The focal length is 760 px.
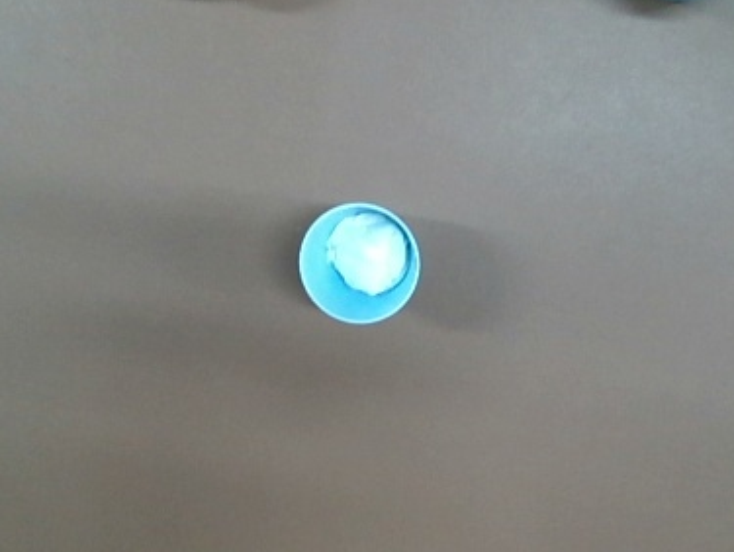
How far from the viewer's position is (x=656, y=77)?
0.524m

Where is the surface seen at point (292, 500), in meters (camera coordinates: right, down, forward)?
(-0.060, 0.182, 0.610)

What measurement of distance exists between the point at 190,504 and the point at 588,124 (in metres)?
0.431

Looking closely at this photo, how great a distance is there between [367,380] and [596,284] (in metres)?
0.188

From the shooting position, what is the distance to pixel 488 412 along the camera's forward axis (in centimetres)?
57.8

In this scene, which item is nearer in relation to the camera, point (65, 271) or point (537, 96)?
point (537, 96)

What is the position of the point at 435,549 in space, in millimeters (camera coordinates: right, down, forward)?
(55, 221, 601)

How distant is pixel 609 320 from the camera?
0.555 metres

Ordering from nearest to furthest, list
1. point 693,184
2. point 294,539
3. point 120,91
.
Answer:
point 693,184 → point 120,91 → point 294,539

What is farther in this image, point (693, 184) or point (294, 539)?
point (294, 539)

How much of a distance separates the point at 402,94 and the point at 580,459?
0.306 m

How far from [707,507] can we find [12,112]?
613 millimetres

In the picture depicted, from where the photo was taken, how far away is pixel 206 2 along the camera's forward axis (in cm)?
55.6

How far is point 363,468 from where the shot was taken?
599 mm

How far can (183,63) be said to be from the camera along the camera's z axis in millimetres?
565

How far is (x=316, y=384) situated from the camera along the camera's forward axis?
59.3cm

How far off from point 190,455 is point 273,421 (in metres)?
0.076

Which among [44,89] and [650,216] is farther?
[44,89]

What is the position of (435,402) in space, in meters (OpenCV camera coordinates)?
(0.053, 0.098, 0.582)

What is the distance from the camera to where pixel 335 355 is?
0.587m

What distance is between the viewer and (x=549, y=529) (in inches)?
23.10

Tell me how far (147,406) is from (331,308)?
184 millimetres

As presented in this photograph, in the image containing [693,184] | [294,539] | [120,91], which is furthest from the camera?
[294,539]
